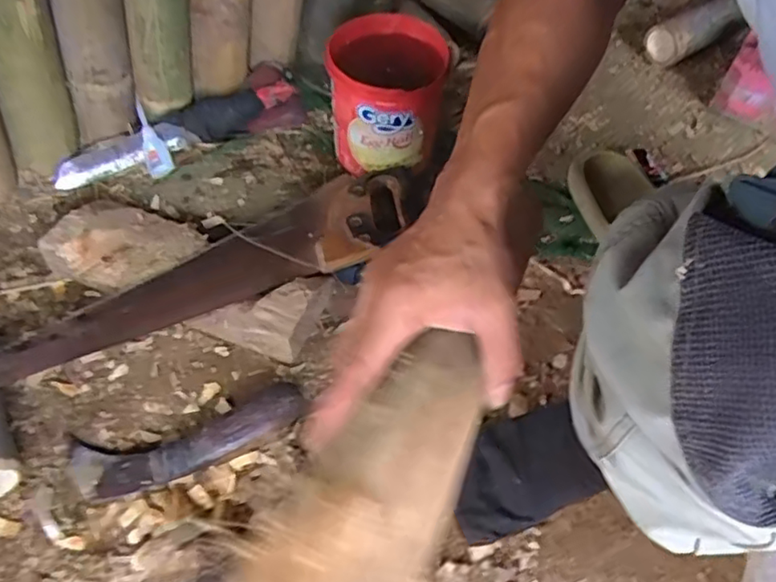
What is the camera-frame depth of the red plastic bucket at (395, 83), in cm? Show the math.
Opposite edges: (384, 12), (384, 169)
Real size across the line of sight ≈ 19.4 cm
Size in the image = 169 - 12 = 157 px
Focal length ≈ 630 px
Distance from the camera = focal length * real size / size in the image = 630 * 19.4 / 157 = 77.8 cm
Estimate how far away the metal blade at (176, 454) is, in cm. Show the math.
Opposite edges: (66, 474), (308, 405)
Real size across the line of sight ≈ 23.5 cm
Size in the image = sqrt((308 - 66)^2 + (474 - 405)^2) = 252 px
Distance from the camera = focal length * real size / size in the image = 630 * 23.5 / 252 = 58.8 cm
